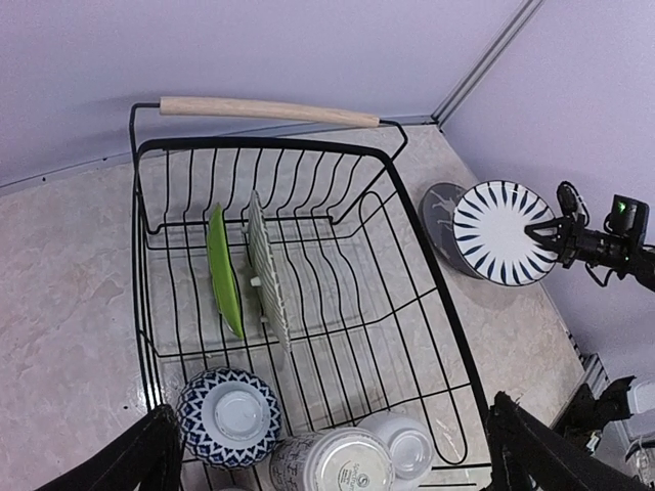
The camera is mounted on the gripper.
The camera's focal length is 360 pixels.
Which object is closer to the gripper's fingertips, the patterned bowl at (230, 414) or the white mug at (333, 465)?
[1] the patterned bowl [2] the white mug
[2] the white mug
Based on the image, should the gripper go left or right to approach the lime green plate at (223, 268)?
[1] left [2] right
[1] left
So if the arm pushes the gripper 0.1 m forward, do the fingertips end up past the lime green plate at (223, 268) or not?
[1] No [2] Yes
[1] No
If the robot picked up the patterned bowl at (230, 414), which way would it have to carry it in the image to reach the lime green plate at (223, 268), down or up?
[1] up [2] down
[1] up
